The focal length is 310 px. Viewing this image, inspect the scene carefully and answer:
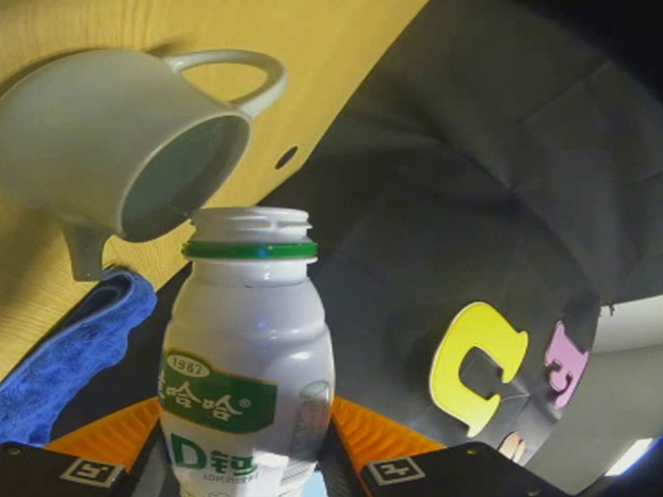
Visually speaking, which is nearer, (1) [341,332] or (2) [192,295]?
(2) [192,295]

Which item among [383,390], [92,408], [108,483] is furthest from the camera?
[383,390]

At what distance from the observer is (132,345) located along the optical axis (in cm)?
32.2

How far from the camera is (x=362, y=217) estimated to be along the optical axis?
60.9 cm

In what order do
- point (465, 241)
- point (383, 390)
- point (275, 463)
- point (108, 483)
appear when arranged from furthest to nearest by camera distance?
point (465, 241)
point (383, 390)
point (275, 463)
point (108, 483)

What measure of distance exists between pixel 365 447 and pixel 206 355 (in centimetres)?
6.9

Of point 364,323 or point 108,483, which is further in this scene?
point 364,323

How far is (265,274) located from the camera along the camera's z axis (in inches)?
3.34

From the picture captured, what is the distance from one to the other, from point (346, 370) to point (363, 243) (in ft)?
0.89

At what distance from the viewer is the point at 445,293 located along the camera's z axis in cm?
64.0

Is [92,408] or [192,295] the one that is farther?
[92,408]

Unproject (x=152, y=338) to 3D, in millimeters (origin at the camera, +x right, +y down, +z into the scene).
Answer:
(-232, 133, 340)

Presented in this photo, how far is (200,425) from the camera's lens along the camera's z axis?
0.07 metres

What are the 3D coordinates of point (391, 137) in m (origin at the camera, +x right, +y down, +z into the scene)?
(0.149, -0.264, 0.598)

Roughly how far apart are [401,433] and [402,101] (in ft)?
2.25

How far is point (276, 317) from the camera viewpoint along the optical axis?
8.3cm

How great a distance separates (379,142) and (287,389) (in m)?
0.61

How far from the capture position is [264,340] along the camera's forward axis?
0.08 metres

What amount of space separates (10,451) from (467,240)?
2.479 ft

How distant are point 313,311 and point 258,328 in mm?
20

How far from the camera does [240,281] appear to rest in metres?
0.08

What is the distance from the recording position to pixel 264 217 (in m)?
0.09

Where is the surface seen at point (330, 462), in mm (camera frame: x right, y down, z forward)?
(8, 90, 91)
